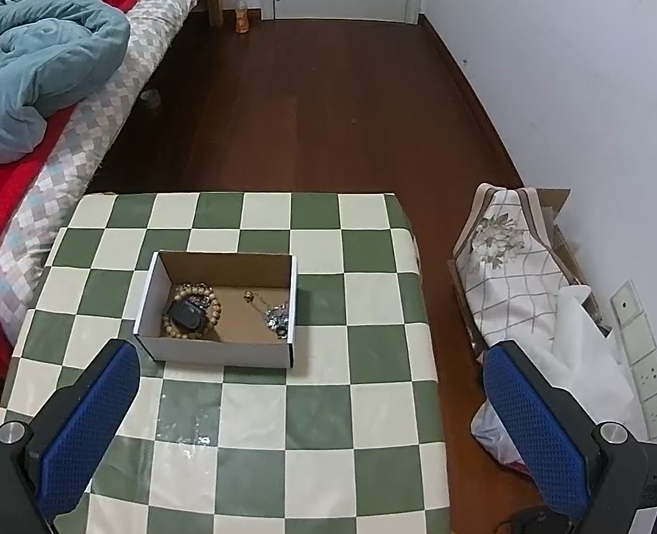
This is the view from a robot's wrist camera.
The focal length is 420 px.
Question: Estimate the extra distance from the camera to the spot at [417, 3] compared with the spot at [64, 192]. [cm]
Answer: 139.4cm behind.

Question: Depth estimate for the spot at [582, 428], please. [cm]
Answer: Roughly 7.4cm from the viewpoint.

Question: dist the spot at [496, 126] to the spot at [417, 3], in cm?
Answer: ~121.1cm

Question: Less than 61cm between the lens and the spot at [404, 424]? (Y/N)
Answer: Y

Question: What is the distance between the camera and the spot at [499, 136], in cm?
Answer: That's 139.3cm.

